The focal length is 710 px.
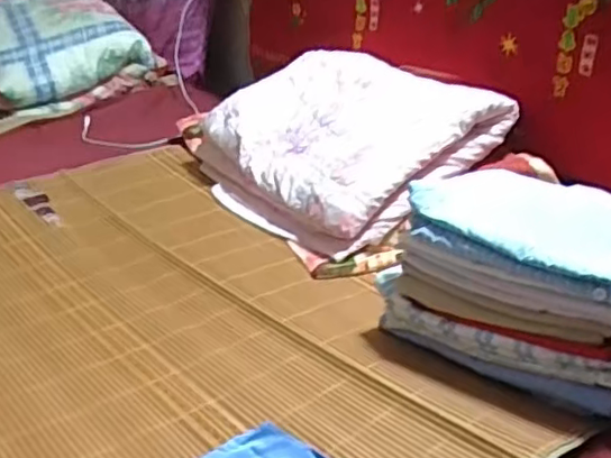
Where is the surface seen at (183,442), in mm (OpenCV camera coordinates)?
(-114, 200, 667)

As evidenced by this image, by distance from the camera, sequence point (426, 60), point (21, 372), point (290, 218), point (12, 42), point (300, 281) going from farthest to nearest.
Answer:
point (12, 42) → point (426, 60) → point (290, 218) → point (300, 281) → point (21, 372)

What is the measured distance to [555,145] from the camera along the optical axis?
1.12 meters

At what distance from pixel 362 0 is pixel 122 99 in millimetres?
625

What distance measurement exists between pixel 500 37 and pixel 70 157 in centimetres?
82.0

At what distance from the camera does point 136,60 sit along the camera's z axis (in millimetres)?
1640

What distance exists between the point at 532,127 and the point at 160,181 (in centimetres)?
63.0

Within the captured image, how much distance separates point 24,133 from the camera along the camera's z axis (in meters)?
1.45

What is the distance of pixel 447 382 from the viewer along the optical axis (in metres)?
0.74

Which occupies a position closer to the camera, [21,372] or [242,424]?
[242,424]

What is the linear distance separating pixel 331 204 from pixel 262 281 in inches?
6.14

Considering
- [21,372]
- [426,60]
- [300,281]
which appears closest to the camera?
[21,372]

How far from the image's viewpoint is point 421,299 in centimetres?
77.7

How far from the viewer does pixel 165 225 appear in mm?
1120

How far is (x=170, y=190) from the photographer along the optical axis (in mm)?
1207

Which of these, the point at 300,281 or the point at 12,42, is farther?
the point at 12,42

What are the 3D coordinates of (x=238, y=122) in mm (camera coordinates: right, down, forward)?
(-113, -180, 1208)

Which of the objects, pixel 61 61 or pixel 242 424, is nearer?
pixel 242 424

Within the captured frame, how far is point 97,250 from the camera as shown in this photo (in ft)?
3.35

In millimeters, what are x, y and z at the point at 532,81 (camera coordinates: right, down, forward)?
(362, -235, 1122)

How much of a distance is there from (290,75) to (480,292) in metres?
0.69

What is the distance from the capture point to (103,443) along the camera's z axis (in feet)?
2.18

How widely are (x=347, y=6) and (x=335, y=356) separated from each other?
82.2 cm
